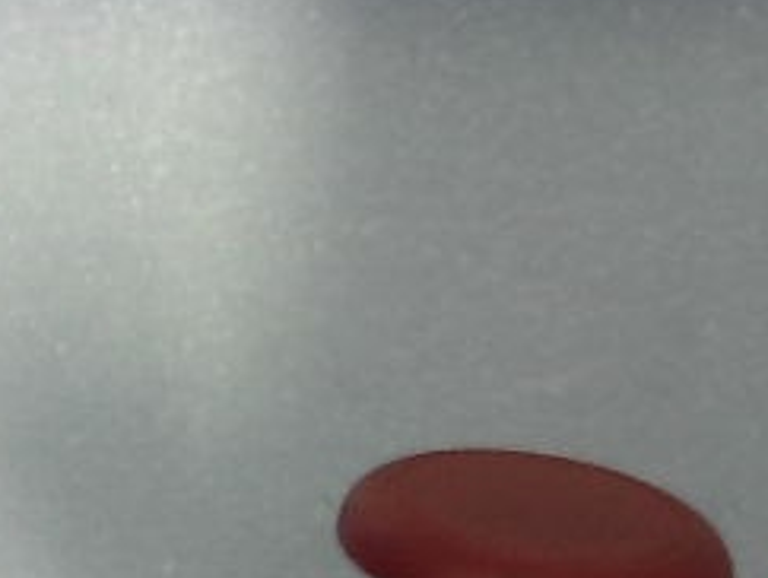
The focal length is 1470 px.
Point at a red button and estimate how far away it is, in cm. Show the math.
Pixel: (525, 557)
Opposite edges: (345, 545), (732, 573)
Size in the image = sqrt((732 - 345)**2 + (573 - 545)**2) = 388 px
Actual size ~ 3.7 cm
Distance from the camera = focal length * actual size / size in the image = 1470 * 3.7 / 388 = 14.0 cm
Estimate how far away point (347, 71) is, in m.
0.166
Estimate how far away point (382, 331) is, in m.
0.171
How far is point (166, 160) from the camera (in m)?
0.168
